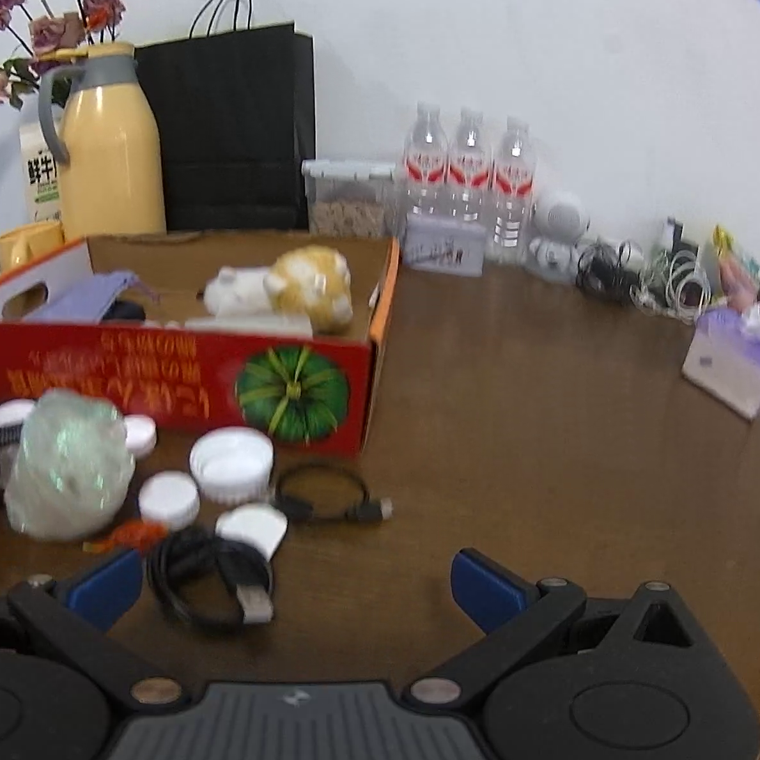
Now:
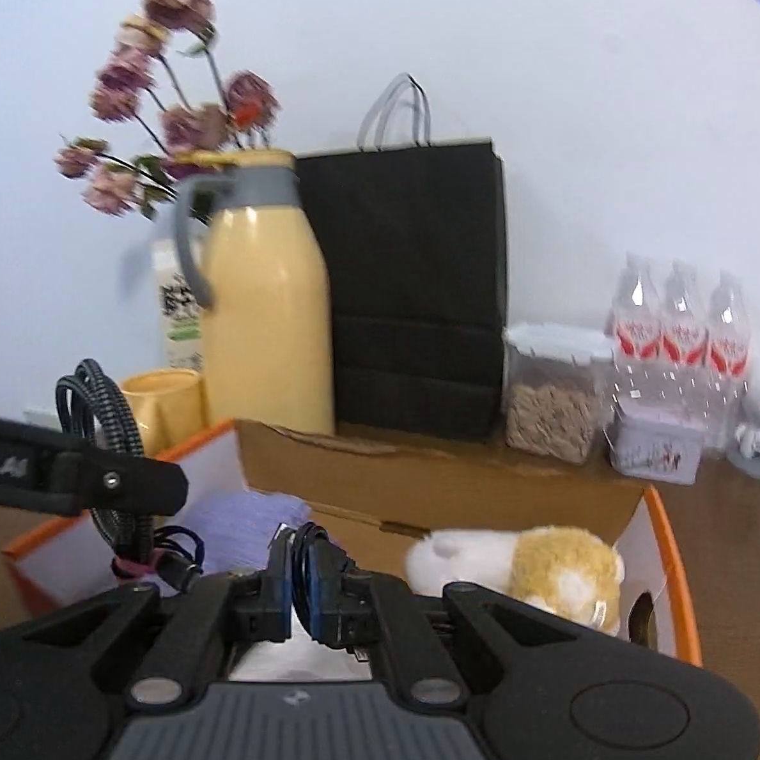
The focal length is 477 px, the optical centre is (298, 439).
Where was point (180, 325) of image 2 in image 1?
[43, 190]
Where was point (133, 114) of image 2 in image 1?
[6, 26]
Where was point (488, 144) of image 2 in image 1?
[290, 25]
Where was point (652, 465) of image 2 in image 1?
[436, 259]
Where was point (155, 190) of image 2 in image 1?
[21, 85]
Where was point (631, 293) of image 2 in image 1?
[424, 135]
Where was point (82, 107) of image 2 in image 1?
out of view
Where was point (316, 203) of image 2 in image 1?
[152, 80]
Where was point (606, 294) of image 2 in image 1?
[401, 137]
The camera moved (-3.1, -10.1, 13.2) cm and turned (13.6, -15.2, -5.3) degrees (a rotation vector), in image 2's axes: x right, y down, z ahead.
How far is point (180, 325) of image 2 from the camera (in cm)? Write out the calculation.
In image 1: (43, 190)
Lens distortion: too large to triangulate
Estimated depth ≈ 58.4 cm
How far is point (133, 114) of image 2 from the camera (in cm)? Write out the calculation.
In image 1: (6, 26)
Lens distortion: too large to triangulate
Estimated depth ≈ 50.9 cm
